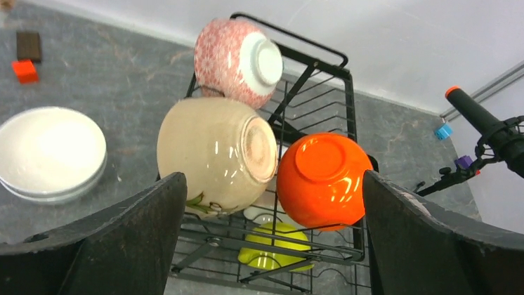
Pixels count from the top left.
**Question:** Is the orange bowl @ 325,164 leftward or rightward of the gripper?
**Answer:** right

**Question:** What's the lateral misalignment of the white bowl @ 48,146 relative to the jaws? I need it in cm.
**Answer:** 29.1 cm left

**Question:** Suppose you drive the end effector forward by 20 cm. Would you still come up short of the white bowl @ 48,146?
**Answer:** nope

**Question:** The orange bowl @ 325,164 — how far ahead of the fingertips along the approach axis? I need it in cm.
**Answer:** 9.1 cm

